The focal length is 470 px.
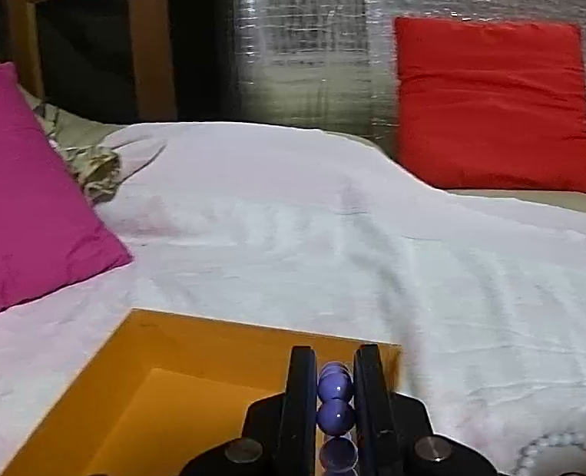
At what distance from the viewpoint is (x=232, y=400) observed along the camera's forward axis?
0.327 m

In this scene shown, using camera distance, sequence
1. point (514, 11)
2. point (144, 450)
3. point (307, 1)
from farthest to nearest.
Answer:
point (307, 1)
point (514, 11)
point (144, 450)

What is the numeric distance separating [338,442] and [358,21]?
3.279ft

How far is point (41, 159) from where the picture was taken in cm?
53.2

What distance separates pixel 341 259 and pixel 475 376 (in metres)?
0.223

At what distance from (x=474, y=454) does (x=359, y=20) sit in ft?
3.339

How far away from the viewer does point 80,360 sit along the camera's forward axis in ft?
1.243

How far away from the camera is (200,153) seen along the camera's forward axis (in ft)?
2.228

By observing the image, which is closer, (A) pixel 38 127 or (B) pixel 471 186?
(A) pixel 38 127

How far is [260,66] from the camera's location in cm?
104.9

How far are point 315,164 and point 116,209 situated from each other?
11.45 inches

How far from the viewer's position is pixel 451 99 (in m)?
0.824

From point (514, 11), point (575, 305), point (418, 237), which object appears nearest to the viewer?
point (575, 305)

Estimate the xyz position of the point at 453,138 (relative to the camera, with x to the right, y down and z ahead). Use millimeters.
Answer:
(285, -179, 796)

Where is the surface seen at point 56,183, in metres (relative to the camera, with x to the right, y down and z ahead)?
(-0.294, -0.066, 0.530)

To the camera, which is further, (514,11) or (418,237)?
(514,11)

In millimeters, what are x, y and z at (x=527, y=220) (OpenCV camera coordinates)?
(308, -23, 567)

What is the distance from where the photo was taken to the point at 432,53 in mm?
866

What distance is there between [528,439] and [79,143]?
798 mm

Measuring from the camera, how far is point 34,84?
0.946 m

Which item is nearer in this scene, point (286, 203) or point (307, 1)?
point (286, 203)

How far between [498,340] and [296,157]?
15.78 inches

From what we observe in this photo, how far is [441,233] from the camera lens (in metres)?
0.547
